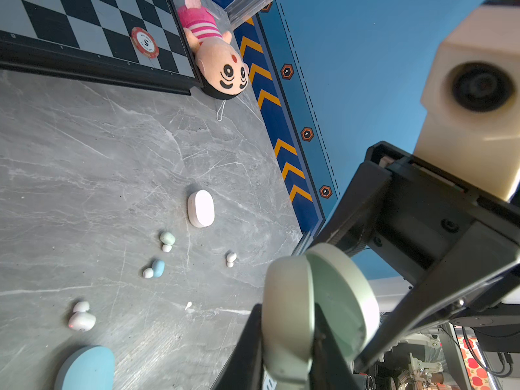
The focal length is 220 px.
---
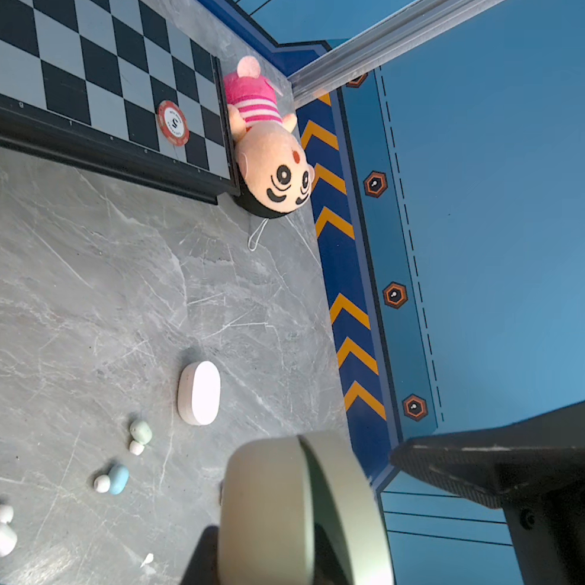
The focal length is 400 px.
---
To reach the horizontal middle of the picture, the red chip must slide right.
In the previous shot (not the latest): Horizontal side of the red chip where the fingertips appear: right
